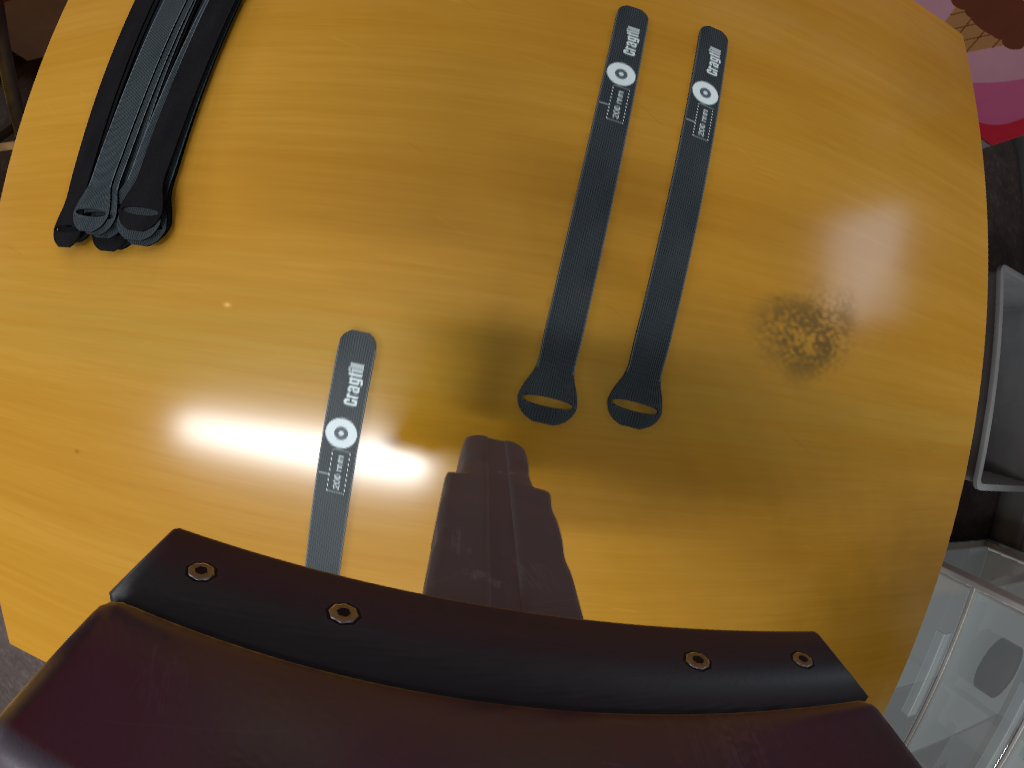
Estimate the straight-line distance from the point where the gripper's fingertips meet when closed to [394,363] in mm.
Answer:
62

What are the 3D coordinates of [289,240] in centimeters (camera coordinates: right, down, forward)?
(-9.4, -6.0, 20.2)

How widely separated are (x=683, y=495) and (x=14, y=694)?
59.91 inches

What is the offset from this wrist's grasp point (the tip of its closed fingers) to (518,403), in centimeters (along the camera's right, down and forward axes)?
(1.1, -2.2, 3.2)

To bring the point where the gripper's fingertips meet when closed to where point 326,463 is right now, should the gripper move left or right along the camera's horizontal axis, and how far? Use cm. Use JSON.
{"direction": "left", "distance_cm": 7.0}

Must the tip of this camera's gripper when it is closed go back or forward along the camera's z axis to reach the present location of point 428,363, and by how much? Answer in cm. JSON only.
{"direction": "forward", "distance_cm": 2.9}

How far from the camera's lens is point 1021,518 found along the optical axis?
2.568 feet

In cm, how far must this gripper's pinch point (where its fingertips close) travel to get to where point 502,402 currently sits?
4.0

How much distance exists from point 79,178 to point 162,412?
0.126m

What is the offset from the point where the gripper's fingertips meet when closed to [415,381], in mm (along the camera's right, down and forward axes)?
(-31, -31, 29)

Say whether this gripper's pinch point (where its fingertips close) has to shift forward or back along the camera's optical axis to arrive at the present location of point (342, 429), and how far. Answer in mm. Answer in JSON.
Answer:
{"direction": "forward", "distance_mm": 26}

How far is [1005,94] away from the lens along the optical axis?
1.248 feet

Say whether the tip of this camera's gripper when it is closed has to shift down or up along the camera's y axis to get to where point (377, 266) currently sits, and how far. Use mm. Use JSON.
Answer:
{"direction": "up", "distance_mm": 78}

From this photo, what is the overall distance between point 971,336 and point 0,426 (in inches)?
22.56

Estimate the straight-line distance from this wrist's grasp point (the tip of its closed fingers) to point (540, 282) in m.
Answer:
0.080

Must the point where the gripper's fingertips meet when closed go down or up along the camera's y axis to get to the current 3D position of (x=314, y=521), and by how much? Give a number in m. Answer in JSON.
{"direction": "down", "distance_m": 0.029}

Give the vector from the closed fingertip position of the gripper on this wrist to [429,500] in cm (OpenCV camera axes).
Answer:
(-2.7, 1.9, 3.3)

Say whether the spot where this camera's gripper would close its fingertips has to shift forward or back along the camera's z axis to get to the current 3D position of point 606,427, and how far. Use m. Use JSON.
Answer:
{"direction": "forward", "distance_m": 0.037}

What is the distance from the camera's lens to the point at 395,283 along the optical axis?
0.682 feet

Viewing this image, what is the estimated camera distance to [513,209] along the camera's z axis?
0.210m
